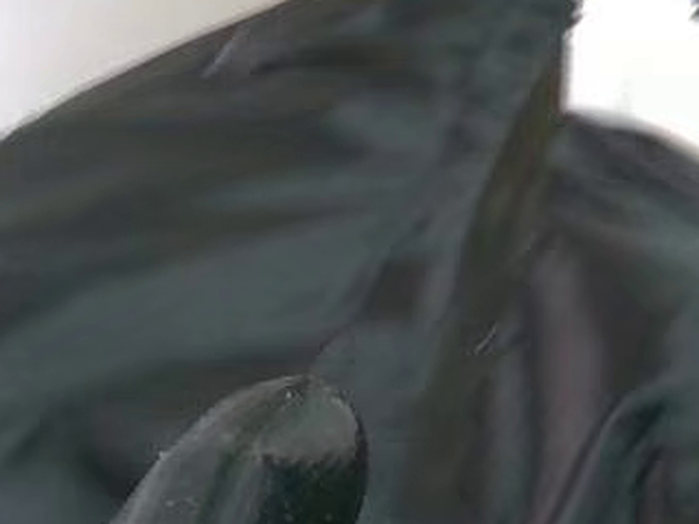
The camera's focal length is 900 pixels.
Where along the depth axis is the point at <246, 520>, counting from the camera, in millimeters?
Depth: 69 mm.

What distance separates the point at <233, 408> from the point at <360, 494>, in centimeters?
Approximately 2.3 cm.

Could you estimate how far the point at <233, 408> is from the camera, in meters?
Depth: 0.084 m.

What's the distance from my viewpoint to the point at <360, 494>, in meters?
Somewhere near 0.099 m.

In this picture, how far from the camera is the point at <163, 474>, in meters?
Maybe 0.074 m.

